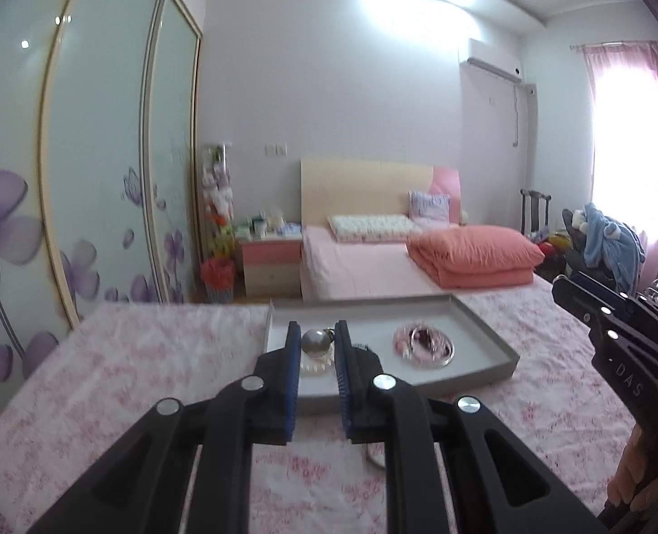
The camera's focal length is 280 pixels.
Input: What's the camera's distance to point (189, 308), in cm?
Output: 46.0 centimeters, roughly.
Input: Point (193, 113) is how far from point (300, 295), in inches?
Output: Roughly 67.7 inches.
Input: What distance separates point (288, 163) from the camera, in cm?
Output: Roughly 214.0 centimeters.
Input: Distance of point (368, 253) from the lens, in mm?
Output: Approximately 1701 millimeters.
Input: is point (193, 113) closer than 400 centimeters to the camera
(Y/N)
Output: Y
